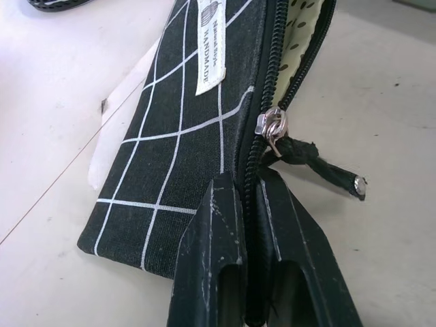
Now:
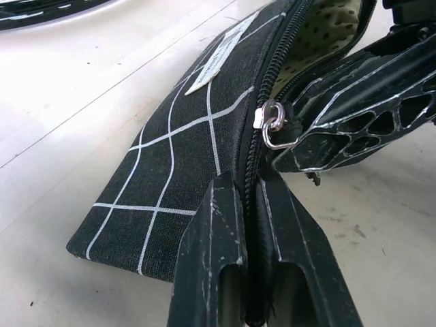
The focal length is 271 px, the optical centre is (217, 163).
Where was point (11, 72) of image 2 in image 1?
[124, 17]
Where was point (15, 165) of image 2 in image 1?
[140, 81]
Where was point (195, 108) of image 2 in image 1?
moved
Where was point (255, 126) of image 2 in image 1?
moved
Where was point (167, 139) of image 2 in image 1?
moved
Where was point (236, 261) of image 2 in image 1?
on the gripper
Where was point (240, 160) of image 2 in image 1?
on the gripper
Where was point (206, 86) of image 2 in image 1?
moved
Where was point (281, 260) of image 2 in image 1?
on the gripper
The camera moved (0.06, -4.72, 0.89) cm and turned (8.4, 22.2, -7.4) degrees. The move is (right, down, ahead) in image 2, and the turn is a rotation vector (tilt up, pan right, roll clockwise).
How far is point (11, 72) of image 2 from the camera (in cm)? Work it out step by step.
Same point in image 1: (124, 17)
Lens distortion: small
Without the rotation = (124, 17) rotated by (-8.4, -22.2, 7.4) degrees = (18, 20)
Disparity in y = 20 − 72 = -52 px
Pixels from centre = 20 − 163 = -143 px
Depth = (focal length × move down − pixels from centre × move ahead) / disparity = (271 × (-4.72) − (-143) × 0.89) / (-52) = (-1279.12 − (-127.27)) / (-52) = -1151.85 / (-52) = 22.2 cm
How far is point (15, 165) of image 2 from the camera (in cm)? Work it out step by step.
Same point in image 1: (140, 81)
Lens distortion: small
Without the rotation = (140, 81) rotated by (-8.4, -22.2, 7.4) degrees = (23, 93)
Disparity in y = 93 − 165 = -72 px
Pixels from centre = 93 − 163 = -70 px
Depth = (focal length × move down − pixels from centre × move ahead) / disparity = (271 × (-4.72) − (-70) × 0.89) / (-72) = (-1279.12 − (-62.3)) / (-72) = -1216.82 / (-72) = 16.9 cm
